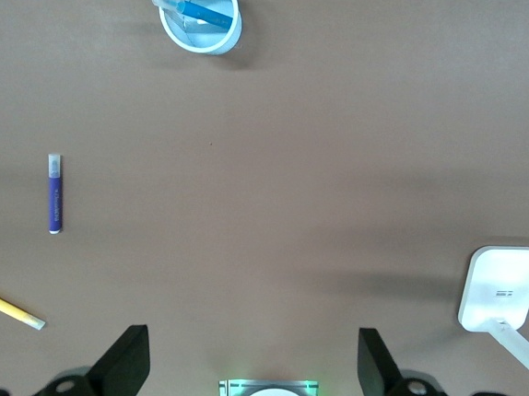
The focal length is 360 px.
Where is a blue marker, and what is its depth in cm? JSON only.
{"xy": [55, 198], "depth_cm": 55.9}
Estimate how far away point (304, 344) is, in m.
0.657
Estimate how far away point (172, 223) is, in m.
0.584
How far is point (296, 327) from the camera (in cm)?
64.5
